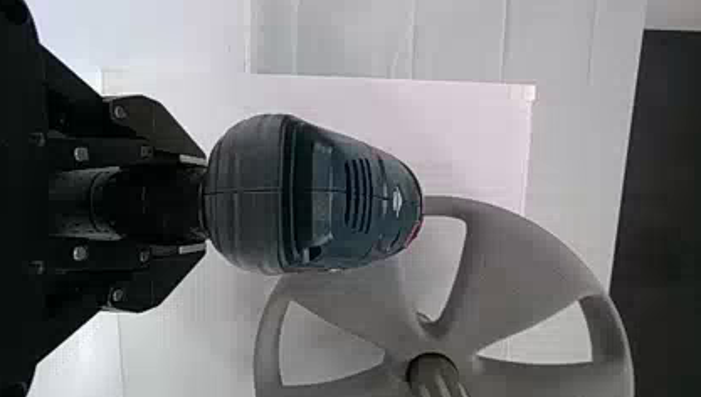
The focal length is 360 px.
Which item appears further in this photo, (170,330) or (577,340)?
(577,340)

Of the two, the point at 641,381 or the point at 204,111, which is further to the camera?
the point at 641,381

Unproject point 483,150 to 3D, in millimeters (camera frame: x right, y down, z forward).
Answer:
(129, -46, 351)

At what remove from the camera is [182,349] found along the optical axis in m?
0.360

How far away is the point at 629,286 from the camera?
1.074m

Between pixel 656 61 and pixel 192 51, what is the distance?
120.3cm

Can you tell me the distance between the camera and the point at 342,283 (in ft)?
0.872

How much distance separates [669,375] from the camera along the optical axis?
114.0 centimetres

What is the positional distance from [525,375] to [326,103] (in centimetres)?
28.0

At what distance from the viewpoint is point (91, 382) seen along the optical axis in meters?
0.318

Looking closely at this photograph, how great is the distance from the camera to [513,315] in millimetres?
260

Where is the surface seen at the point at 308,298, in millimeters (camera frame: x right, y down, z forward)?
(-32, 75, 272)

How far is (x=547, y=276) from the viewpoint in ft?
0.819

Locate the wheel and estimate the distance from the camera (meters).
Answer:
(533,258), 0.249 meters

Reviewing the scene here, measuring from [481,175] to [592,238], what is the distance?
857 mm

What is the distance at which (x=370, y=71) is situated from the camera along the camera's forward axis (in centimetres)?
92.0

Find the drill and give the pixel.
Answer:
(340, 195)

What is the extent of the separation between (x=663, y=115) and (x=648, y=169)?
15.6 cm

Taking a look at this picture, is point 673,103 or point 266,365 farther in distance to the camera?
point 673,103
